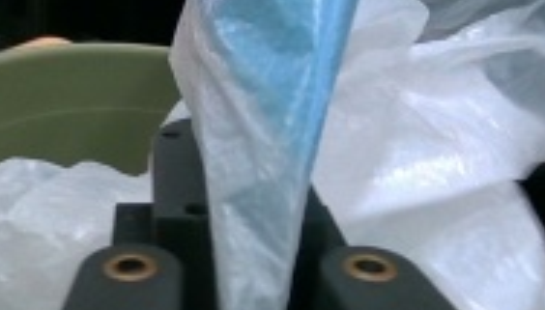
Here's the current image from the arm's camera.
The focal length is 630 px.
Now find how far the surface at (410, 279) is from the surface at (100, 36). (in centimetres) ~181.6 cm.
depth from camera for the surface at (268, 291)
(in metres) ~0.084 m.
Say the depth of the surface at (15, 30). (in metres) ~1.835 m.
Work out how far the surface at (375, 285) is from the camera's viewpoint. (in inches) ~2.9 in.
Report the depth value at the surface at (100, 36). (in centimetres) ~177.9 cm.
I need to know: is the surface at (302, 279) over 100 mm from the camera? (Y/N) N.
